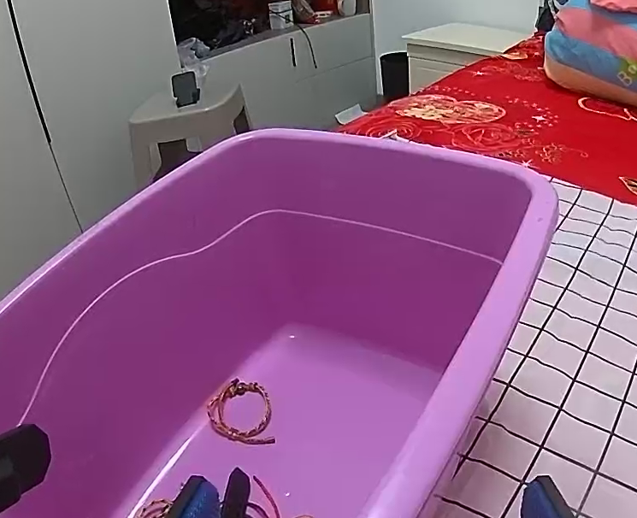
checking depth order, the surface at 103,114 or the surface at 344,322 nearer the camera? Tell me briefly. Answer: The surface at 344,322, I think.
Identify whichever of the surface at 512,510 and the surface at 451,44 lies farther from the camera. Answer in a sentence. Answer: I'd go with the surface at 451,44.
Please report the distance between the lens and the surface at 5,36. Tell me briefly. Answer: Estimated at 1178 millimeters.
